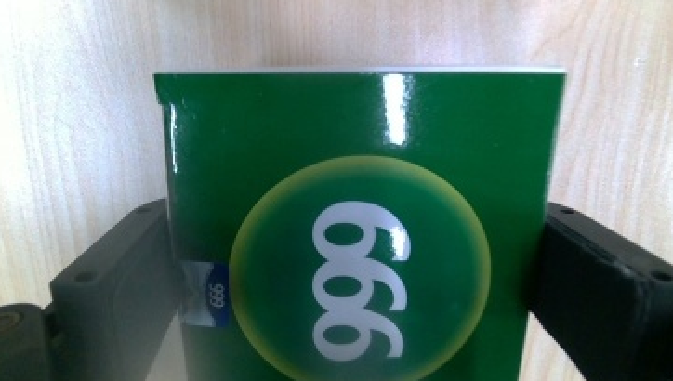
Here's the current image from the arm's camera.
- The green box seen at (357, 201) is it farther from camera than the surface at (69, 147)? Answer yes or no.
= No.
